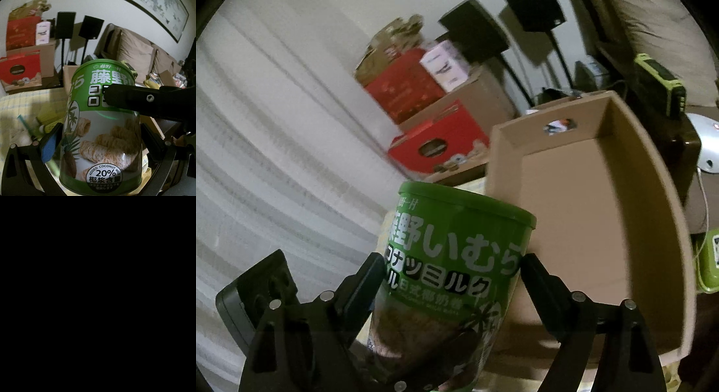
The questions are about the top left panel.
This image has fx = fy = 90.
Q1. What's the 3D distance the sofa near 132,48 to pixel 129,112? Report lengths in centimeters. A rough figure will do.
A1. approx. 91 centimeters

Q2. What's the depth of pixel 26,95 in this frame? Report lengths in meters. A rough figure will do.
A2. approx. 0.28 meters

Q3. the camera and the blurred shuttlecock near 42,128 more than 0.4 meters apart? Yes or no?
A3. no

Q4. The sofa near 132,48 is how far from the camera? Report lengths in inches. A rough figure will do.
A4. approx. 30 inches

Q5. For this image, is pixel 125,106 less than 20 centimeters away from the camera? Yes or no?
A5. yes

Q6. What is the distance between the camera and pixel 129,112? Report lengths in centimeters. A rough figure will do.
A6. approx. 8 centimeters

